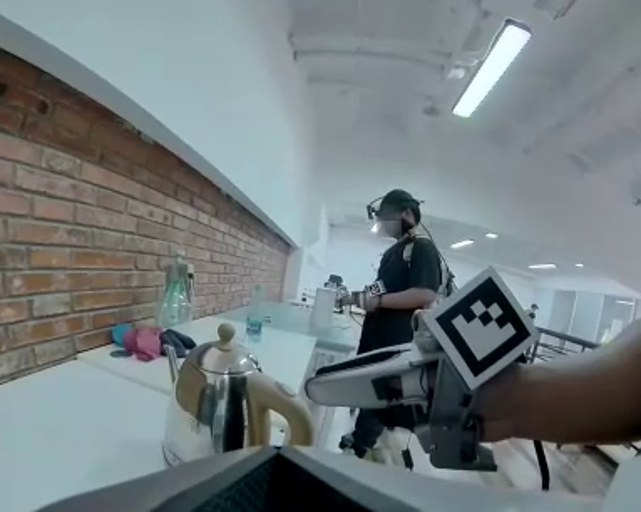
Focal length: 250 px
Is the spot at pixel column 412, row 260 in excess of 290 centimetres from the lens? (yes/no) No
Guess how far the spot at pixel column 201, row 278 is from the lens. A rough figure will do. Don't use digits. One hundred eighteen centimetres
Depth reading at the spot at pixel column 231, row 462? A rough figure will do. Don't use digits. Seven centimetres
Estimate, in the real 3D scene, the distance from the spot at pixel column 231, row 462 to the spot at pixel column 171, row 114. A rough figure will do. Don't use digits. Eighty-eight centimetres
closest to cam between the spot at pixel column 360, row 149 and the spot at pixel column 280, row 203? The spot at pixel column 280, row 203
The spot at pixel column 417, row 248 is how far from the camera? A rough figure will do. Don't use digits. One hundred nineteen centimetres
How far away from the viewer does the spot at pixel column 171, row 114 sit? A rough figure will do. Don't use digits. Sixty-six centimetres
